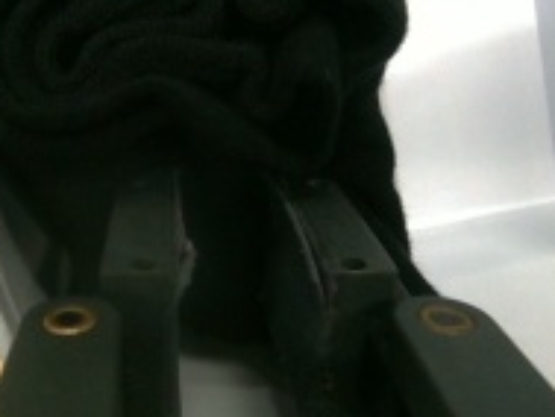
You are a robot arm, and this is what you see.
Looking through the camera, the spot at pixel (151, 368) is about 74 mm away.
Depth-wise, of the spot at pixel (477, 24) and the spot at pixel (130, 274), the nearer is the spot at pixel (130, 274).
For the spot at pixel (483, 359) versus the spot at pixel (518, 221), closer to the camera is the spot at pixel (483, 359).
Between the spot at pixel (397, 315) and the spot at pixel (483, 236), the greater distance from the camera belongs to the spot at pixel (483, 236).
